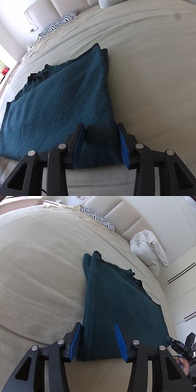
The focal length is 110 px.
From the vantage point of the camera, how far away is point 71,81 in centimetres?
22.4

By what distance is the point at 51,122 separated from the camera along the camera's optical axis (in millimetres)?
184

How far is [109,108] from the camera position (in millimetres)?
138

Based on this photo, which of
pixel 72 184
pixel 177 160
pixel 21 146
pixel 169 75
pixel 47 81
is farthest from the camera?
pixel 47 81

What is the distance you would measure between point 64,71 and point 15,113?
0.781 ft

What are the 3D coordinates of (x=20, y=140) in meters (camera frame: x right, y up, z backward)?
(-0.202, -0.110, -0.202)

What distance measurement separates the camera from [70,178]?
12.1cm

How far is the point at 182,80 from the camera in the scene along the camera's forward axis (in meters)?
0.131

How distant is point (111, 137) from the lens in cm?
11.2

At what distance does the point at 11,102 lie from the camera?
14.48 inches

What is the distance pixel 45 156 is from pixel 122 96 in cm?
13.6

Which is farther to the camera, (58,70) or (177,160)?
(58,70)

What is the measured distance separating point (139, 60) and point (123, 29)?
0.183 m

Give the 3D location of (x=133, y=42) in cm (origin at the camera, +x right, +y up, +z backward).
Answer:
(9.0, 14.3, -23.2)

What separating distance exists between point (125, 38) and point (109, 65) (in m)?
0.117

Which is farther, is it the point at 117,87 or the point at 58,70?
the point at 58,70

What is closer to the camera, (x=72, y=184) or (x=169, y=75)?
(x=72, y=184)

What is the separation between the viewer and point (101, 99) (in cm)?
15.3

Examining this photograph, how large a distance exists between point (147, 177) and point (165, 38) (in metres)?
0.283

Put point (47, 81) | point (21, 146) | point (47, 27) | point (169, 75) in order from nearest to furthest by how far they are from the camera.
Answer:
point (169, 75) < point (21, 146) < point (47, 81) < point (47, 27)

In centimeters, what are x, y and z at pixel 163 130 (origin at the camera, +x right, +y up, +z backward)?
(8.3, -4.1, -11.1)

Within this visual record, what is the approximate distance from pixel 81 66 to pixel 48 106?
12.1 centimetres

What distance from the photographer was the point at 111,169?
0.110m
